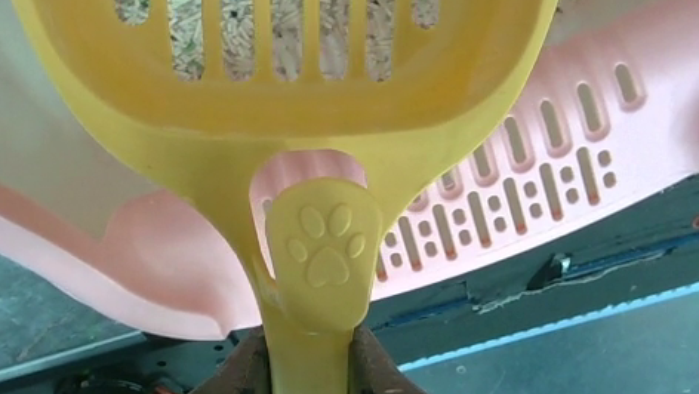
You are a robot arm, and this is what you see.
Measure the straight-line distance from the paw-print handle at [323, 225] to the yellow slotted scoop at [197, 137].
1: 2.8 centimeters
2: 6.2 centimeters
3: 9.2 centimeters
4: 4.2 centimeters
1
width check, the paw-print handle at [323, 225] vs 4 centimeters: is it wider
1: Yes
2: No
2
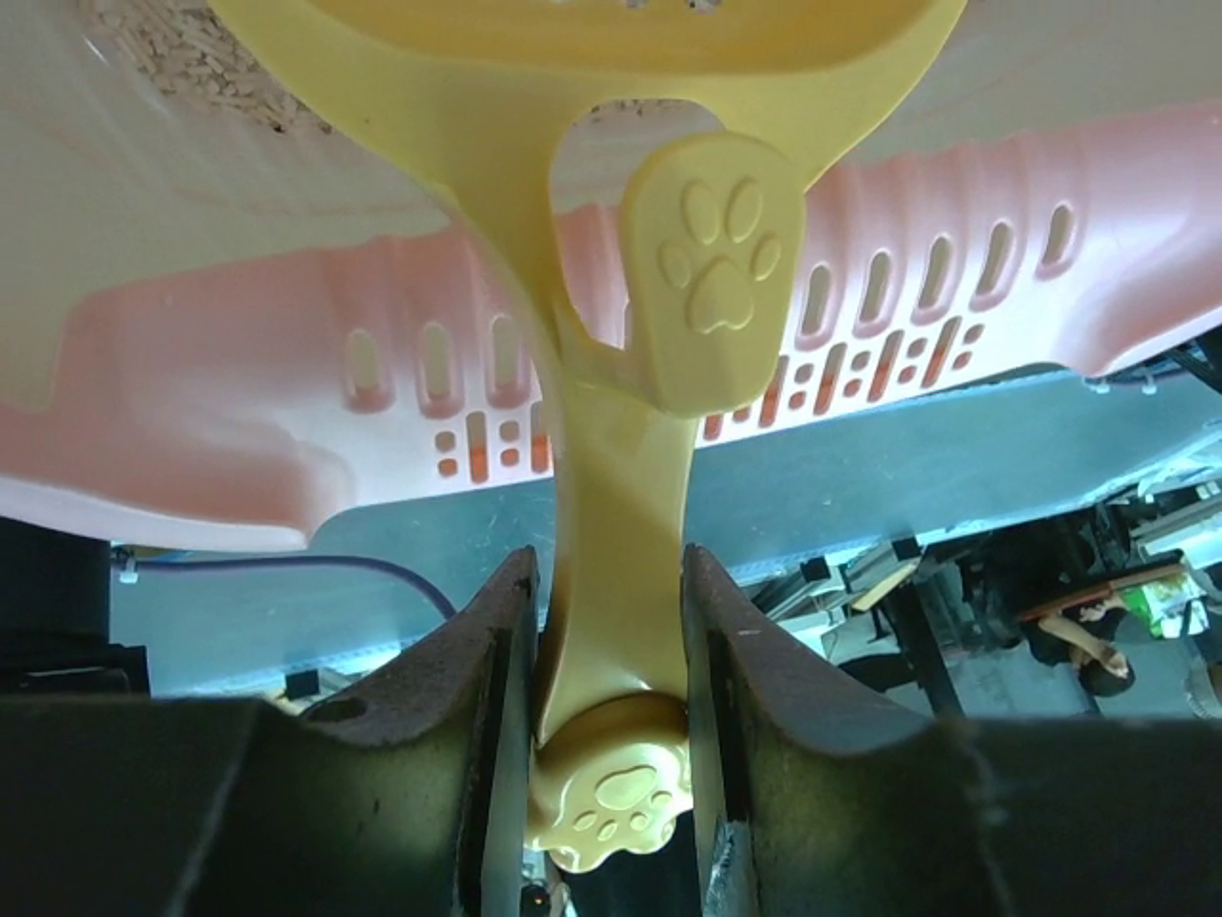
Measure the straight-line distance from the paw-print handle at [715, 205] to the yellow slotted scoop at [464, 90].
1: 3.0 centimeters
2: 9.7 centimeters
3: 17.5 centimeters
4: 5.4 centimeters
1
